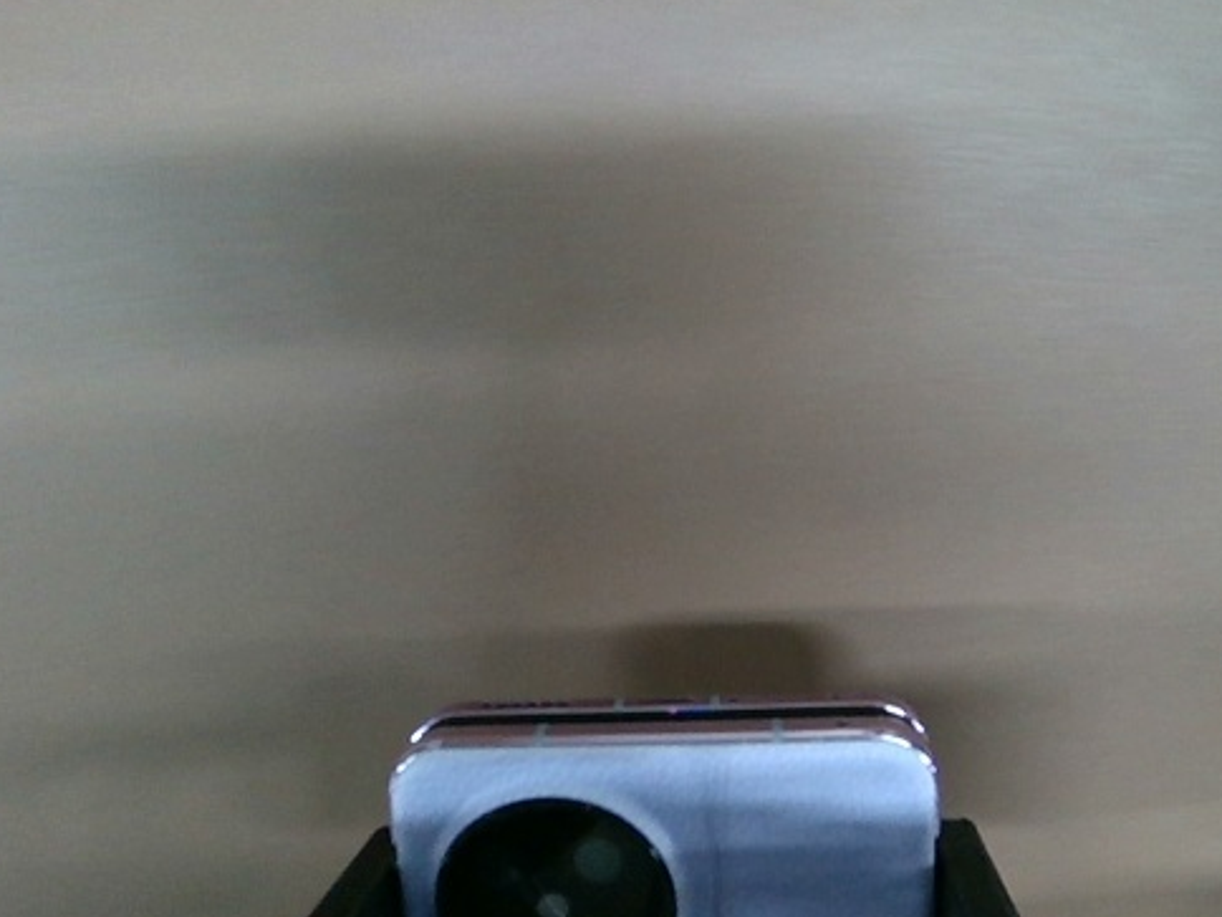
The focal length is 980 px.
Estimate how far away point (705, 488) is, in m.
0.156
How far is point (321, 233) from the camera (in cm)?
14.6
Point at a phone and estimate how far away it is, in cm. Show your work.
Pixel: (670, 900)
Edges: (405, 898), (932, 898)
Size in the image = 932 - 405 = 527 px
Actual size ≈ 7.1 cm
Depth = focal length * actual size / size in the image = 980 * 7.1 / 527 = 13.2 cm
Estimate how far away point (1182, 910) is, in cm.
17.6
